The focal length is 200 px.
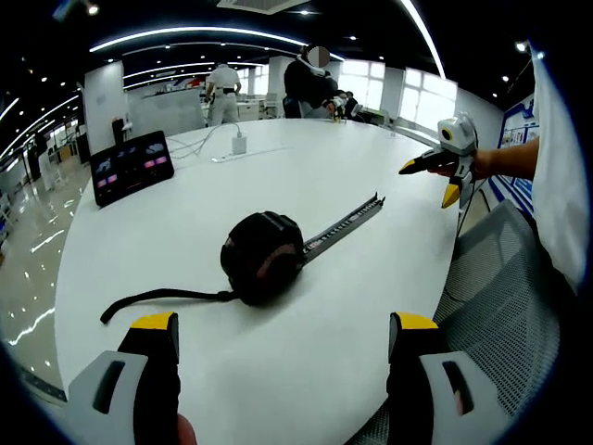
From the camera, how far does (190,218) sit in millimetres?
301

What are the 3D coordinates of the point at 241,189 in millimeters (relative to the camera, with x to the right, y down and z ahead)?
(-101, -73, 387)

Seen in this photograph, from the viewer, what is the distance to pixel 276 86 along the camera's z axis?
16.170 ft

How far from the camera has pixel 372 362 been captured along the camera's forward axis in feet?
0.478

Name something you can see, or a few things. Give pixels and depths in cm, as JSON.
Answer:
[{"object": "strap", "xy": [159, 294], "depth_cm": 16.8}, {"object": "case", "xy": [261, 269], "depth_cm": 16.4}]

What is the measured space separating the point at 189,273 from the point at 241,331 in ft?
0.333

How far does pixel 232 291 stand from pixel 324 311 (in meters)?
0.104

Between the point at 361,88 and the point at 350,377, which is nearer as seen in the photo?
the point at 350,377

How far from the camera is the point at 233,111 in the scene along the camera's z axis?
2.239 meters

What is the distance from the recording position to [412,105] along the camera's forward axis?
3557 mm

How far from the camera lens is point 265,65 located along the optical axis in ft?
15.748

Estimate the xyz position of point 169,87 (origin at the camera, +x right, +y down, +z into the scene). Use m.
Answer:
(-3.786, -4.270, 4.058)

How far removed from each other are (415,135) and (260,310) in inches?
134.77

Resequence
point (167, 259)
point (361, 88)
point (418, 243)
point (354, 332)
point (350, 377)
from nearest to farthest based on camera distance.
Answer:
point (350, 377) → point (354, 332) → point (167, 259) → point (418, 243) → point (361, 88)

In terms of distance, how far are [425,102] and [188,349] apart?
5.603m

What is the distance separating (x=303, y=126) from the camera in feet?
3.386

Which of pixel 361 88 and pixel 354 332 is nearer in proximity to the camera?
pixel 354 332

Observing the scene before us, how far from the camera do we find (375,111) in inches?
159.07
